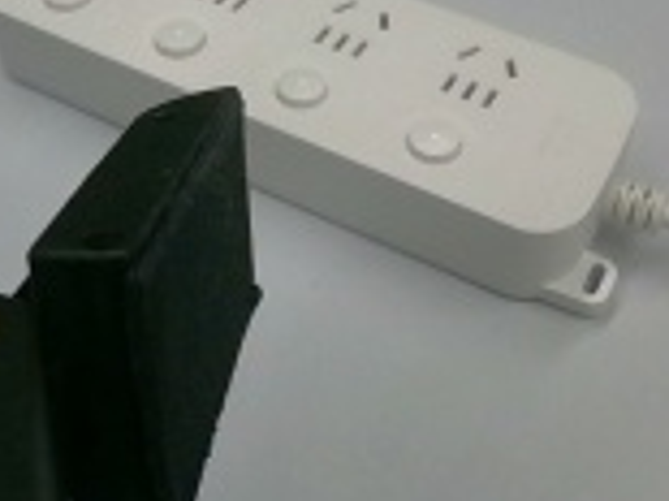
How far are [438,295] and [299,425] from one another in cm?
5.3

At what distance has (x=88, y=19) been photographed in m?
0.288

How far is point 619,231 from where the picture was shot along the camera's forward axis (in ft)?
0.892

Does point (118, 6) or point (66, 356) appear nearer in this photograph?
point (66, 356)

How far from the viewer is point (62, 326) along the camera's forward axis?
0.262 feet

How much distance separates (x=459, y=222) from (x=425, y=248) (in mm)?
19

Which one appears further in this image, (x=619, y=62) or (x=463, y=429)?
(x=619, y=62)

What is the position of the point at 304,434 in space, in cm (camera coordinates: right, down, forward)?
(-0.7, 4.6, 24.1)

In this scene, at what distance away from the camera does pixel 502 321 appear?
0.842 ft

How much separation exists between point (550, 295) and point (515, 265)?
16 millimetres

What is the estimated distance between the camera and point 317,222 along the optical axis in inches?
11.01

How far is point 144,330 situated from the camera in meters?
0.079

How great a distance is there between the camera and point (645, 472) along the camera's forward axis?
0.751 feet

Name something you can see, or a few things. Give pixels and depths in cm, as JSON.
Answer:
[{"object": "strip", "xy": [312, 79], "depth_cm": 26.8}]

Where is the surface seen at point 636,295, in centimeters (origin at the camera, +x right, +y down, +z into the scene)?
(8.6, 1.3, 25.9)

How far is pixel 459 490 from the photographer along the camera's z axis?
230 mm

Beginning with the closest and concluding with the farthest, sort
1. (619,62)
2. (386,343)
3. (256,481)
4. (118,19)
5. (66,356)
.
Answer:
(66,356)
(256,481)
(386,343)
(118,19)
(619,62)

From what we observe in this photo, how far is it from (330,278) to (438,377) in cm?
4.3
